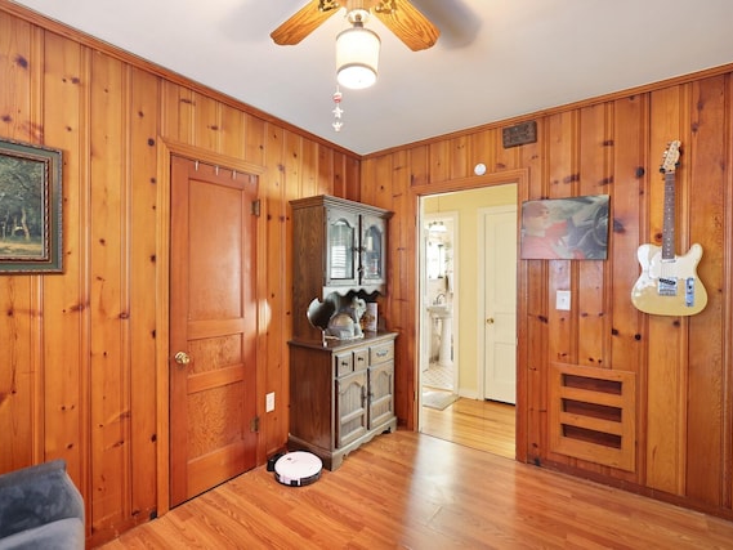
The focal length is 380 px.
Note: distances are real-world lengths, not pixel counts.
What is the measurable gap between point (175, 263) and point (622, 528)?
296cm

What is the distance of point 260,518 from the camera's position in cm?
215

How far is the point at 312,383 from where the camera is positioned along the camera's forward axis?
112 inches

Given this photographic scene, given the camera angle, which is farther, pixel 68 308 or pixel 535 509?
pixel 535 509

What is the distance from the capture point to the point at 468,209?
4.45m

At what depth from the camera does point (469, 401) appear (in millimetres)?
4298

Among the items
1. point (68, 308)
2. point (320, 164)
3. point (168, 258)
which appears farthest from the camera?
point (320, 164)

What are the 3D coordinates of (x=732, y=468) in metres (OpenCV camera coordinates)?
(2.07, 1.10, 2.24)

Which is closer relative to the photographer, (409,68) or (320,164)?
(409,68)

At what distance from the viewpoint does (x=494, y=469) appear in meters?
2.77

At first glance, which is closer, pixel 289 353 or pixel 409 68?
pixel 409 68

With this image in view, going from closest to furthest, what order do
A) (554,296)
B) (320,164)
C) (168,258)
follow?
1. (168,258)
2. (554,296)
3. (320,164)

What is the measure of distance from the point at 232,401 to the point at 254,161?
1.70 metres

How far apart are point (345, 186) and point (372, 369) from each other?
1732 mm

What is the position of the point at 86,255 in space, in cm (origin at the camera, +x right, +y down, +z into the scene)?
(-142, -10, 185)

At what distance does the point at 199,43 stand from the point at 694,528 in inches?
147

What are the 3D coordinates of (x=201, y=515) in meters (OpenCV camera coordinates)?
(-0.96, 1.40, 2.15)

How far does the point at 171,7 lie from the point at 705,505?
12.7 ft

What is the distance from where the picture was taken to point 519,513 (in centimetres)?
226

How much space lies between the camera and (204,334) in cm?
239

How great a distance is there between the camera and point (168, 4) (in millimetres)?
1620

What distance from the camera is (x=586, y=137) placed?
2662 millimetres

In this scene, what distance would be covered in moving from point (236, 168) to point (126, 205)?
0.78 meters
